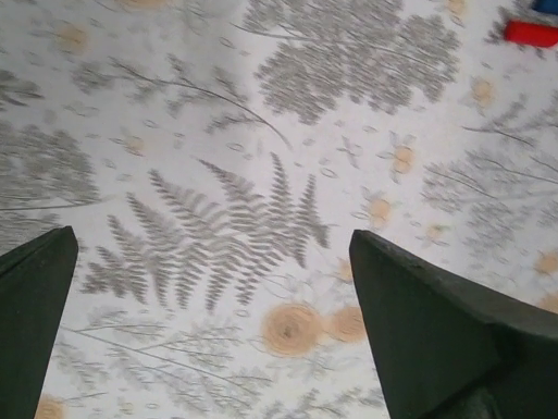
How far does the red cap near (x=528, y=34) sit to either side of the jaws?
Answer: 0.182m to the right
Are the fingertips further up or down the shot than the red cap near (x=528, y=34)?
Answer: down
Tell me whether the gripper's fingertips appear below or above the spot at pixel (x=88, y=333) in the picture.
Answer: above
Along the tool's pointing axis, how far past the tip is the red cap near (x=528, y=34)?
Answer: 0.156m
